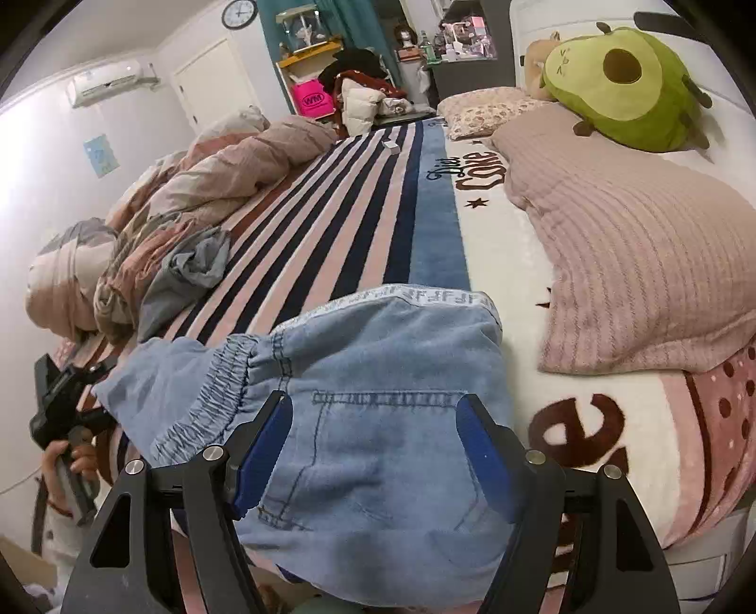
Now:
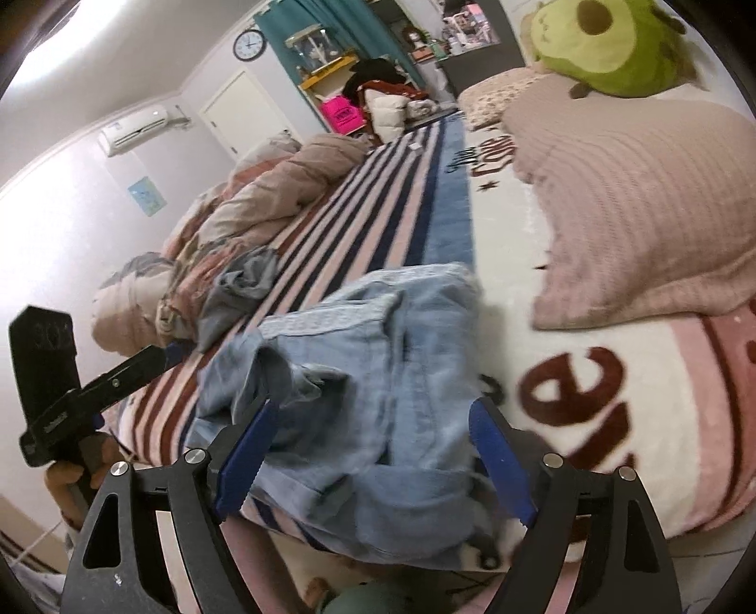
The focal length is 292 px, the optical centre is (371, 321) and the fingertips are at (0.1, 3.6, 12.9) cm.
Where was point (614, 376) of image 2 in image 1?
[613, 423]
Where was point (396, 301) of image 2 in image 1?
[425, 324]
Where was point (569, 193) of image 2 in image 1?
[584, 239]
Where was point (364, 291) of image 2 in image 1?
[381, 305]
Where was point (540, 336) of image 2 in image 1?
[547, 378]
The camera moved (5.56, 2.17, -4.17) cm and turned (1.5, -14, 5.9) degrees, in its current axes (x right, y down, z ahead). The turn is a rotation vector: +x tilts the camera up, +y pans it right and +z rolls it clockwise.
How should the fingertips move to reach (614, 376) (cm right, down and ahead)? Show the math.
In image 1: (613, 423)
Lens distortion: too large to triangulate
Depth ≈ 13.8 cm
Right of the camera ≈ 15.8 cm
Down from the camera ≈ 3.6 cm
Offset = (right, down, depth) - fingertips = (15.8, 3.6, 13.8) - (0.1, 3.6, 12.9) = (15.7, 0.0, 0.9) cm
Between the fingers? no
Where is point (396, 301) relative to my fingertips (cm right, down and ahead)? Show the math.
In image 1: (425, 324)
Lens distortion: small
Without the rotation = (425, 324) rotated by (-1.5, 14, -5.9) degrees = (504, 322)
Parallax in x = 504 - 396 = 108 px
Pixels from centre = 504 - 371 = 133 px
Depth = (focal length × move right - pixels from centre × move ahead) / parallax = (292 × 5.56 - 133 × (-4.17)) / 108 = (1623.52 - (-554.61)) / 108 = 2178.13 / 108 = 20.2 cm
Right of the camera = (x - centre x) × depth / focal length = (396 - 371) × 20.2 / 292 = 1.7 cm
Down from the camera = (y - centre y) × depth / focal length = (301 - 321) × 20.2 / 292 = -1.4 cm
Offset = (right, down, depth) - fingertips = (1.7, -1.4, 20.2) - (0.1, 3.6, 12.9) = (1.6, -5.0, 7.3) cm
Between the fingers? no
